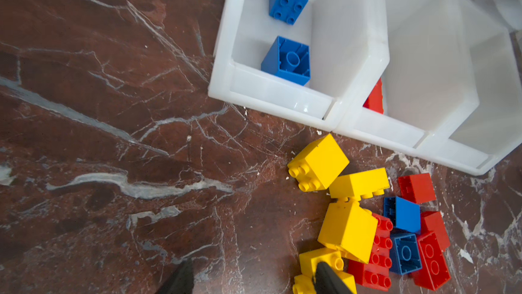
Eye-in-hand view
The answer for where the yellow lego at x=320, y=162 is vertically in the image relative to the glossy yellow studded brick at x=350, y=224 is up.
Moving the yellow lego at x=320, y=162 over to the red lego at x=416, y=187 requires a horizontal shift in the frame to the right.
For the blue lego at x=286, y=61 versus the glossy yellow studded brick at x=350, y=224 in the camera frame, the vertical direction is up.
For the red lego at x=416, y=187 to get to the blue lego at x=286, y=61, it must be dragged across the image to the left.
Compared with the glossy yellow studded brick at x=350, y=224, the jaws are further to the left in the image.
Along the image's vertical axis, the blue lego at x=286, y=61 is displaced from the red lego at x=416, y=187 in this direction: up.
